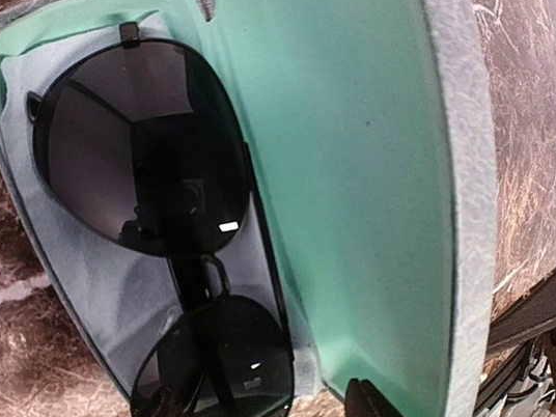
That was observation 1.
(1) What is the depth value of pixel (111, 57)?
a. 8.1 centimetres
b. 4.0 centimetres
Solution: a.
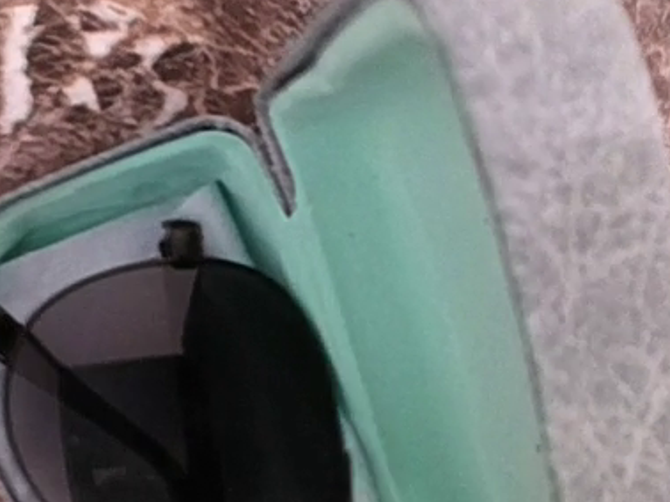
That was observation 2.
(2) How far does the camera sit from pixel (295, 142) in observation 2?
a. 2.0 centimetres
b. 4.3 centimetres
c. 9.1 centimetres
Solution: c.
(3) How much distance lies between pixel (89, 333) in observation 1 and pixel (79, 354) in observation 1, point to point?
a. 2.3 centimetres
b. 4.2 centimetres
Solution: a.
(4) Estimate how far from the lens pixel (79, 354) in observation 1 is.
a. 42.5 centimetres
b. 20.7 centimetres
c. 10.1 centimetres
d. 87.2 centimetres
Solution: c.
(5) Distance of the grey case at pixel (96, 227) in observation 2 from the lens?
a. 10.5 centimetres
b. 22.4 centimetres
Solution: a.
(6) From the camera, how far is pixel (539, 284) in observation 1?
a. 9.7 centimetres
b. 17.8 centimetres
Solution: a.
